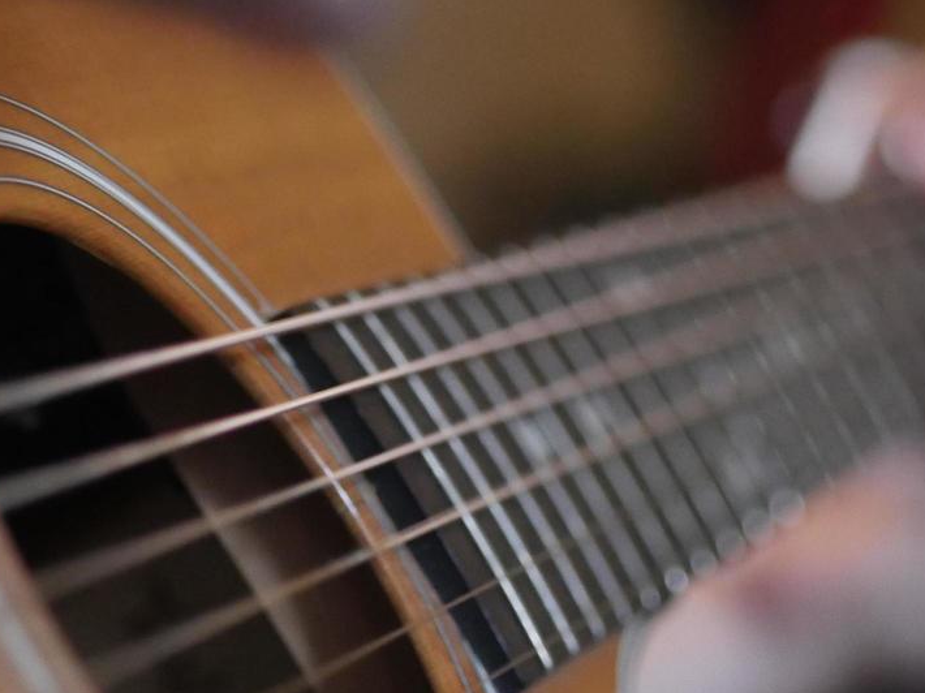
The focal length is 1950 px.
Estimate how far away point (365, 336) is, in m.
0.266
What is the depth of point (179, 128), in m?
0.271
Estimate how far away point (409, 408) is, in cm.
26.6
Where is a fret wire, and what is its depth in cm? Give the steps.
Location: (468, 469)
Edge pixels: (383, 311), (549, 664)
Span in pixels = sqrt((549 - 383)**2 + (664 - 311)**2) = 390 px
Real span ~ 5.4 cm
Depth = focal length * real span / span in pixels = 1950 * 5.4 / 390 = 27.0 cm
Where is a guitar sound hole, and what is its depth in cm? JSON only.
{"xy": [218, 605], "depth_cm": 25.0}
